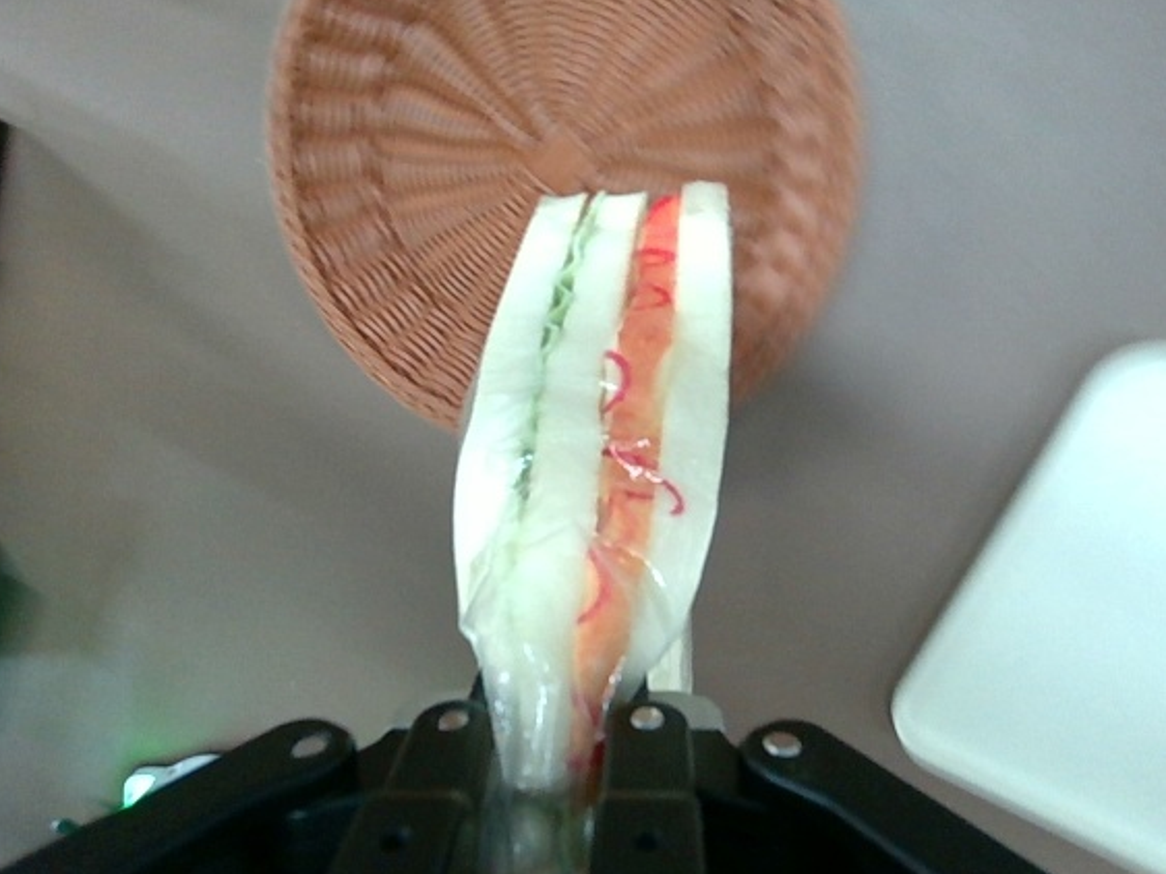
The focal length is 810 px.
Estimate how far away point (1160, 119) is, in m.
0.368
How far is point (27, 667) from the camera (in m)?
0.622
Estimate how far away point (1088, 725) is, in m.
0.446
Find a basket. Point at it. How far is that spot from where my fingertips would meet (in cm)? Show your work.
Where the fingertips would meet: pixel (575, 653), depth ~ 16.3 cm
Basket: pixel (493, 48), depth ~ 41.2 cm
Forward = object depth - fingertip depth = 41.2 - 16.3 = 24.9 cm
Right of the fingertips ~ -6.1 cm
Down from the fingertips ~ -23.1 cm
Straight-line distance = sqrt(forward**2 + right**2 + down**2) = sqrt(24.9**2 + (-6.1)**2 + (-23.1)**2) = 34.5 cm
